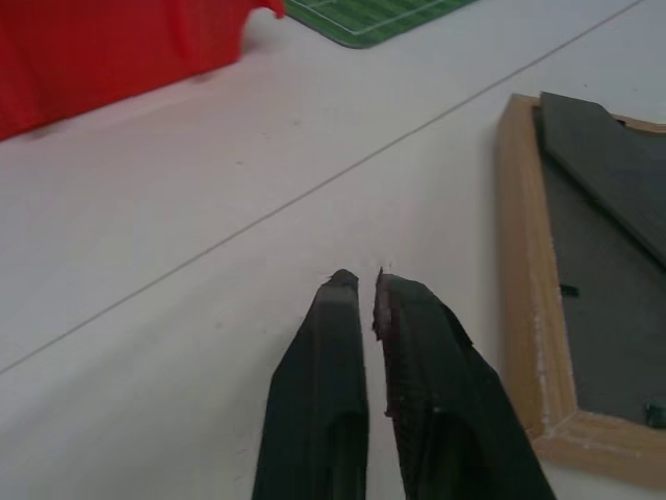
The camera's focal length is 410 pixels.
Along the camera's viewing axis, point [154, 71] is 205 millimeters out.
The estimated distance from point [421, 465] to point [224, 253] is 110 millimeters.
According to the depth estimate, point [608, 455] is 102 millimeters from the camera.
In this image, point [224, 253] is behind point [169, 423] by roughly 39 millimeters.
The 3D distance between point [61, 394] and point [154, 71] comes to 159 millimeters.
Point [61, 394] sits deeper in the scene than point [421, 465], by 52 millimeters.
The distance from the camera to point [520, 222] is 146 millimeters.
